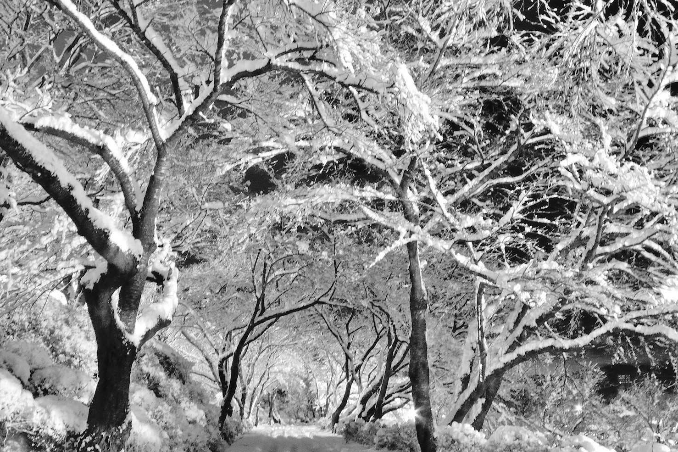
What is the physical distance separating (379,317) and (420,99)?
15190 millimetres

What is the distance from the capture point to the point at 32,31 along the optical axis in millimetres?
9872

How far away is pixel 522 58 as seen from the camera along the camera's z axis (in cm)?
845

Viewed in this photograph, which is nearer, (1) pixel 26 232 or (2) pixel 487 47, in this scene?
(1) pixel 26 232

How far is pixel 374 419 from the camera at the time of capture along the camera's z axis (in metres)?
18.9

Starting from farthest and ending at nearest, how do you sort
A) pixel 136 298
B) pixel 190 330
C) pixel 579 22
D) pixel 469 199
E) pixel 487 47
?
pixel 190 330, pixel 469 199, pixel 487 47, pixel 136 298, pixel 579 22

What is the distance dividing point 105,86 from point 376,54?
815 centimetres

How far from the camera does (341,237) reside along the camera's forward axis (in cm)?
1842

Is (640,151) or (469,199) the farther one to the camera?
(469,199)

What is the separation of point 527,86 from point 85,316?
1184cm

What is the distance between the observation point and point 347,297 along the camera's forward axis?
19855 mm

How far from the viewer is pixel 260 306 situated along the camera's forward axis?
57.5 feet

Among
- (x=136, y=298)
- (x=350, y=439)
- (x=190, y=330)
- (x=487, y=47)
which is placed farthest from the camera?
(x=190, y=330)

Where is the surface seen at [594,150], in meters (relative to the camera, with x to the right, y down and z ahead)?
(4.48, -1.34, 8.25)

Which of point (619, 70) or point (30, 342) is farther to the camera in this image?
point (30, 342)

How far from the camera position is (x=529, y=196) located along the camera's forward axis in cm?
1091

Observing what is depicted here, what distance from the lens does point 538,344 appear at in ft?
31.1

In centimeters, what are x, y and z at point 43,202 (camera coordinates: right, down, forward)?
(-744, -60, 1060)

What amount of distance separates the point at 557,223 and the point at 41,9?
1302 centimetres

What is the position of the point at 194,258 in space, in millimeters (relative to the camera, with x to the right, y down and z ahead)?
(-6129, 1355, 18404)

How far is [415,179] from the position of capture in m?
12.2

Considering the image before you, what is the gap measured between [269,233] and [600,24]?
1244 cm

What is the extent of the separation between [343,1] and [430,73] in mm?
3296
